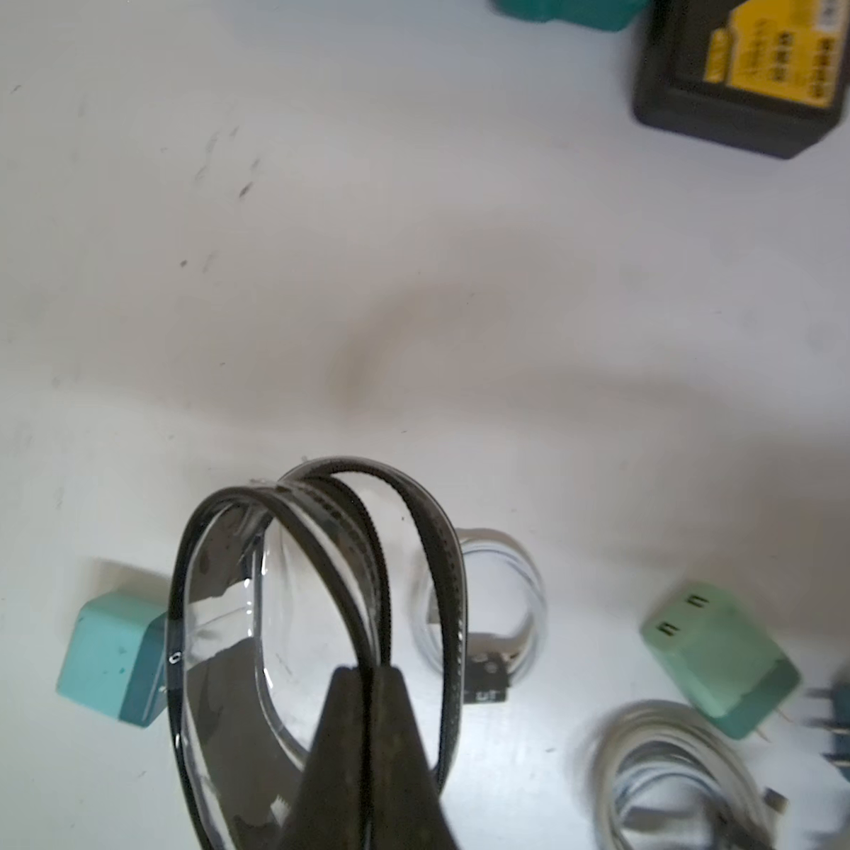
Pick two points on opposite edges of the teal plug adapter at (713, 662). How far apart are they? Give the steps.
Real span ≈ 4.2 cm
Opposite edges: (681, 691), (757, 624)
Apparent span = √((757 − 681)² + (691 − 624)²) = 101 px
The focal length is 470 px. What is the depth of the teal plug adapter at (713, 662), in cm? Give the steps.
Distance = focal length × real span ÷ apparent span = 470 × 4.2 ÷ 101 = 19.5 cm
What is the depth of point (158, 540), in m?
0.231
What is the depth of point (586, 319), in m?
0.235
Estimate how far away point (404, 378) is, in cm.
23.4
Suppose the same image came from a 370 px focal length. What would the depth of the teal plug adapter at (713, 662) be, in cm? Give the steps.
Distance = focal length × real span ÷ apparent span = 370 × 4.2 ÷ 101 = 15.4 cm
